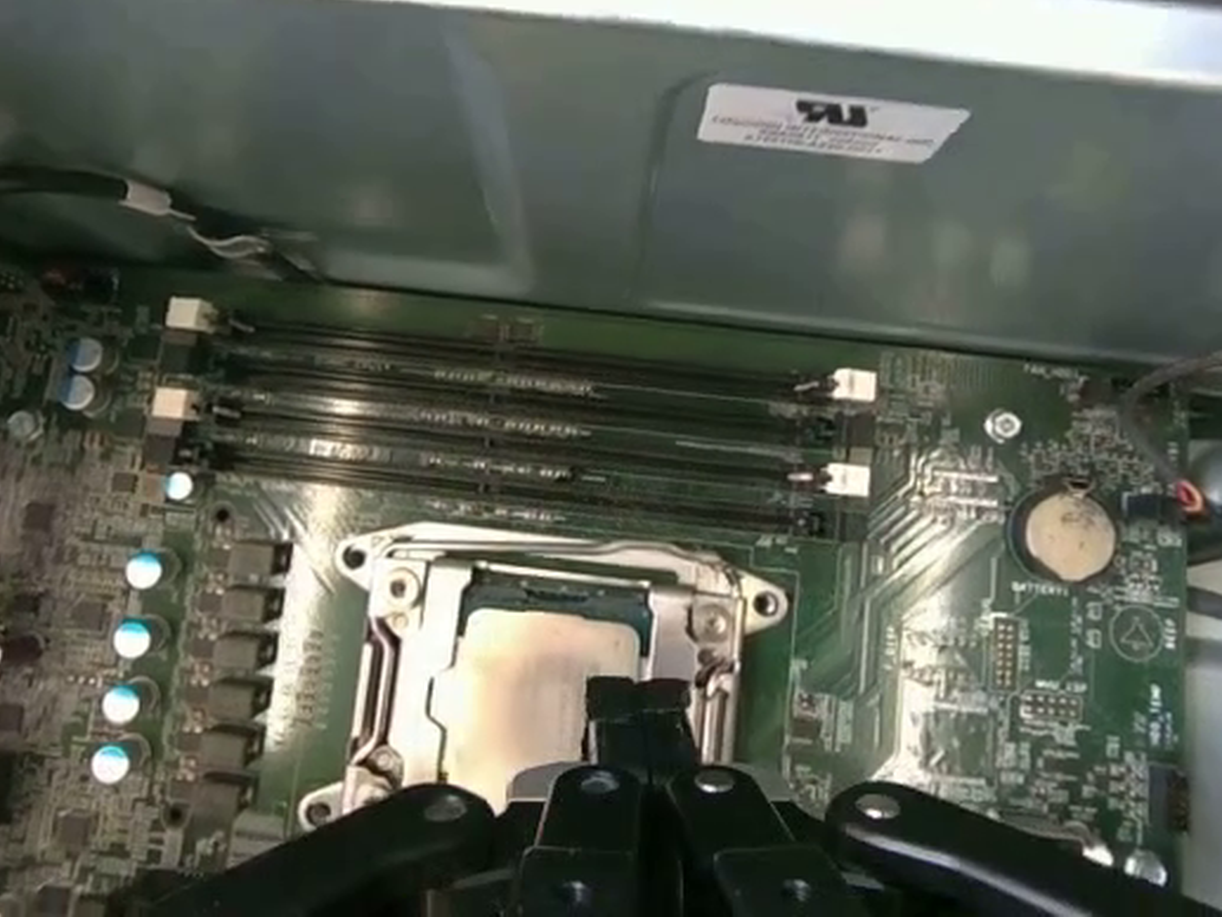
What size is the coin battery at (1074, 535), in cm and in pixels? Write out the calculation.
Real size ~ 2.4 cm
Opposite edges: (1012, 535), (1119, 535)
Size in the image = 1119 - 1012 = 107 px
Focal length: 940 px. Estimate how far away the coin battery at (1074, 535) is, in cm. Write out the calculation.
Distance from the camera = focal length * real size / size in the image = 940 * 2.4 / 107 = 21.1 cm
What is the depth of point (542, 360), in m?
0.220
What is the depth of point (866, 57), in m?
0.078
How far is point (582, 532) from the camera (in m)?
0.214
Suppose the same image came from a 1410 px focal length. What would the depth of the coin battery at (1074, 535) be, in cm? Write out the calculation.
Distance from the camera = focal length * real size / size in the image = 1410 * 2.4 / 107 = 31.6 cm
